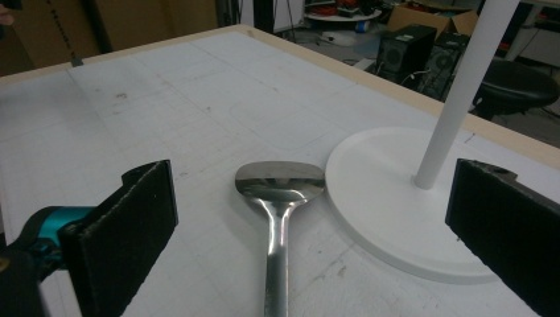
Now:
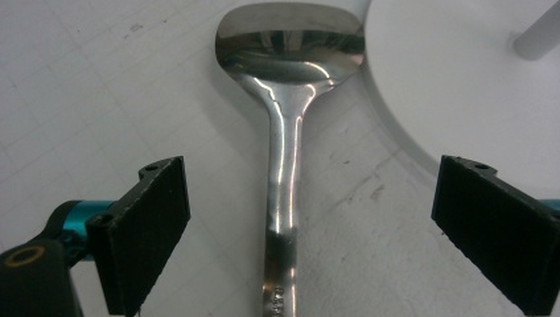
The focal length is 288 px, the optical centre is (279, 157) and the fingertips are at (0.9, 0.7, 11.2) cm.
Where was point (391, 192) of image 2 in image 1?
[351, 270]
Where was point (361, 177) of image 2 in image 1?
[330, 261]
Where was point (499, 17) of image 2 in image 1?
[403, 167]
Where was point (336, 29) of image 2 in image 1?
[308, 175]
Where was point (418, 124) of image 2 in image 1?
[363, 226]
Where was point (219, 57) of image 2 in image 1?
[237, 187]
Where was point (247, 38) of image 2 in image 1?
[253, 180]
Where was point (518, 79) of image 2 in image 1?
[421, 200]
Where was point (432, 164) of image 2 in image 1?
[378, 251]
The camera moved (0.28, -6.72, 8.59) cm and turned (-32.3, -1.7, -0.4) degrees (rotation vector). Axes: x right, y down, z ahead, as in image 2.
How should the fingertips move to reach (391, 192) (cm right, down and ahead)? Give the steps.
Match in image 1: (351, 270)
Lens distortion: small
Corrected for the turn = (351, 270) rotated by (32.3, 1.7, 0.4) degrees = (356, 102)
Disparity in y = 102 - 192 = -90 px
Pixels from centre = 102 - 157 = -55 px
Depth = (focal length · move down - pixels from centre · move ahead) / disparity = (288 · (-6.72) - (-55) · 8.59) / (-90) = (-1935.36 - (-472.45)) / (-90) = -1462.91 / (-90) = 16.3 cm
Right of the camera = (x - centre x) · depth / focal length = (391 - 279) · 16.3 / 288 = 6.3 cm
Down from the camera = (y - centre y) · depth / focal length = (192 - 157) · 16.3 / 288 = 2.0 cm
Offset = (right, down, depth) - fingertips = (6.3, 2.0, 16.3) - (0.9, 0.7, 11.2) = (5.4, 1.3, 5.1) cm
Would the fingertips close on that exact spot? no
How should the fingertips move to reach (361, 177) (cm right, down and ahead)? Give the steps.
Match in image 1: (330, 261)
Lens distortion: small
Corrected for the turn = (330, 261) rotated by (32.3, 1.7, 0.4) degrees = (337, 94)
Disparity in y = 94 - 177 = -83 px
Pixels from centre = 94 - 157 = -63 px
Depth = (focal length · move down - pixels from centre · move ahead) / disparity = (288 · (-6.72) - (-63) · 8.59) / (-83) = (-1935.36 - (-541.17)) / (-83) = -1394.19 / (-83) = 16.8 cm
Right of the camera = (x - centre x) · depth / focal length = (361 - 279) · 16.8 / 288 = 4.8 cm
Down from the camera = (y - centre y) · depth / focal length = (177 - 157) · 16.8 / 288 = 1.2 cm
Offset = (right, down, depth) - fingertips = (4.8, 1.2, 16.8) - (0.9, 0.7, 11.2) = (3.9, 0.5, 5.6) cm
Would the fingertips close on that exact spot? no
